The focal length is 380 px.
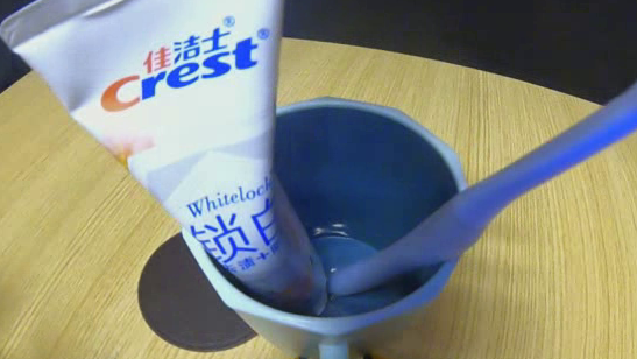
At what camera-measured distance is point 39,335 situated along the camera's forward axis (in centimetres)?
16.7

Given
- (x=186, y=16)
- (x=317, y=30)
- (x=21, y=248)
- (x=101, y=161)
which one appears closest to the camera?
(x=186, y=16)

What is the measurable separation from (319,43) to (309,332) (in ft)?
1.16

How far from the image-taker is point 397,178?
148mm

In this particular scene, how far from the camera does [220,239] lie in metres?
0.09

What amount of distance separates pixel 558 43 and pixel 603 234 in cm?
21.3

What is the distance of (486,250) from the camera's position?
19.5cm

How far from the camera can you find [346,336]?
9.0cm

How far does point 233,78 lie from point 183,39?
0.01m

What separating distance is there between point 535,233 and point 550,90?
0.677ft

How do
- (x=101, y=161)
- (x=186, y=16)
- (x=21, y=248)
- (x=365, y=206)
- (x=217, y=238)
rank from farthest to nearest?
(x=101, y=161) → (x=21, y=248) → (x=365, y=206) → (x=217, y=238) → (x=186, y=16)

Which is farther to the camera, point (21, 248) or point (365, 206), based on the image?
point (21, 248)

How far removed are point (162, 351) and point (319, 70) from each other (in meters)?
0.29

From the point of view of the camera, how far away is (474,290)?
178 mm

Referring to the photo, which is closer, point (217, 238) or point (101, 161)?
point (217, 238)

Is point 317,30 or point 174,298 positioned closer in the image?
point 174,298

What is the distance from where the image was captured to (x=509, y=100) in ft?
0.96

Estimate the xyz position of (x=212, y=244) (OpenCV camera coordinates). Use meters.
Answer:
(-0.027, 0.018, 0.090)

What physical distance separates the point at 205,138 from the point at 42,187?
282 mm

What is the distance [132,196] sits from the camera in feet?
0.79

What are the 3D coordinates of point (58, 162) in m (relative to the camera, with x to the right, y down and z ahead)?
(-0.230, -0.021, 0.271)

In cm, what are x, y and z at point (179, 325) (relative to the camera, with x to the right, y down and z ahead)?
(-7.5, 8.8, 17.6)

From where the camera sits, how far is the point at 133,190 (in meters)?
0.24
